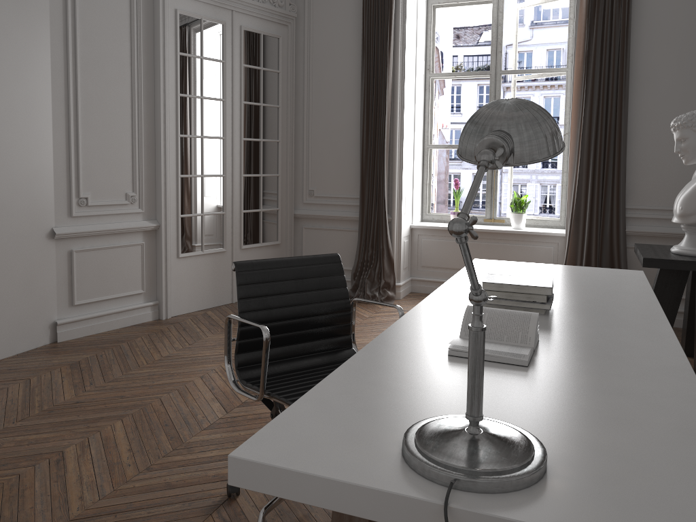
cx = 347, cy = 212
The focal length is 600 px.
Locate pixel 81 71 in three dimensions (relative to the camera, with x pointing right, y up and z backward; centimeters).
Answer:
(-191, 101, -432)

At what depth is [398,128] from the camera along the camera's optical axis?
5676 millimetres

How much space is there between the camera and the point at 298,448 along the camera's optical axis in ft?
3.81

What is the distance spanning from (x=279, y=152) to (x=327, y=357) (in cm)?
371

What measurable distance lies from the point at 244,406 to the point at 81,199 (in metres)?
2.13

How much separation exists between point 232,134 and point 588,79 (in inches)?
121

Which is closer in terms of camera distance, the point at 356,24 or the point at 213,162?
the point at 213,162

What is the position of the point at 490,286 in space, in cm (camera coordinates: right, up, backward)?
(55, -28, -230)

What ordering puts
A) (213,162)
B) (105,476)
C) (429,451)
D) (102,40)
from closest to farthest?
(429,451) < (105,476) < (102,40) < (213,162)

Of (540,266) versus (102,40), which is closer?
(540,266)

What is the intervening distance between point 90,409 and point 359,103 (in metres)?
3.71

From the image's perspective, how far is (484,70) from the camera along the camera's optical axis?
8.80 meters

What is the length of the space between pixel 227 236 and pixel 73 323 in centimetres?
152

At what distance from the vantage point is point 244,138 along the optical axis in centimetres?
550

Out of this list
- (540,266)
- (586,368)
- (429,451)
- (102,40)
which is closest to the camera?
(429,451)

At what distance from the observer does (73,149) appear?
430 centimetres

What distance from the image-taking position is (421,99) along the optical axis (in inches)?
243

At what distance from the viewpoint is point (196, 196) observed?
514 centimetres

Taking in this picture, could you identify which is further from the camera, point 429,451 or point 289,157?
point 289,157

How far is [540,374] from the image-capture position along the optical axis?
1.60 meters

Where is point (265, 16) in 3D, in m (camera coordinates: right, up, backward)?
(-0.77, 1.83, -5.61)

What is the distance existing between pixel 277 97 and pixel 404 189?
152cm

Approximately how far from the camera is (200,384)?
3.51 m
